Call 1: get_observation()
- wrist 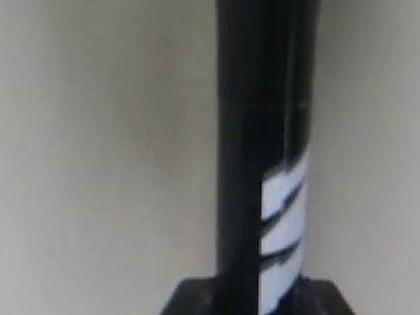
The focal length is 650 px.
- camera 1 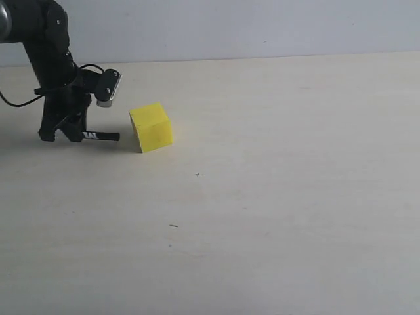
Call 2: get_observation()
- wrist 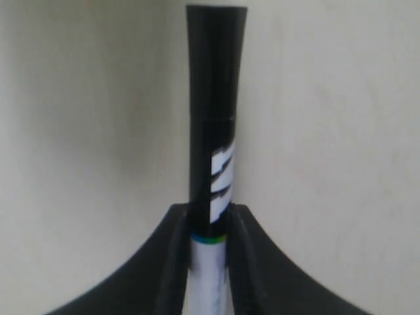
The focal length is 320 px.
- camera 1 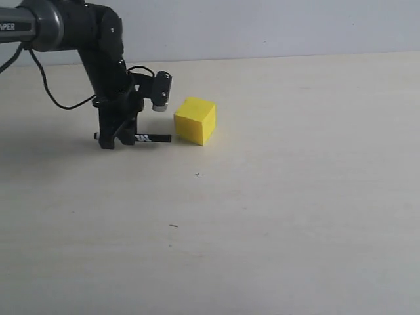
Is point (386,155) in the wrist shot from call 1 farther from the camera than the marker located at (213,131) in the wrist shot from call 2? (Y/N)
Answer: Y
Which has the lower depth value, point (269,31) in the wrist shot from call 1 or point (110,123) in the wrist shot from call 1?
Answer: point (269,31) in the wrist shot from call 1
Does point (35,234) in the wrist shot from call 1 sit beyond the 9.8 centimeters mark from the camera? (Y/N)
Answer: Y
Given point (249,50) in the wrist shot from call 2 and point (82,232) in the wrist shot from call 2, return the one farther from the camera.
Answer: point (82,232) in the wrist shot from call 2
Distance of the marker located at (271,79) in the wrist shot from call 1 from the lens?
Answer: 8 centimeters
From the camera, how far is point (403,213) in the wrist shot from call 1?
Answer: 13 centimeters
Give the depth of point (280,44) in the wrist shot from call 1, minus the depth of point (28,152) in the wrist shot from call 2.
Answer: -6 centimeters
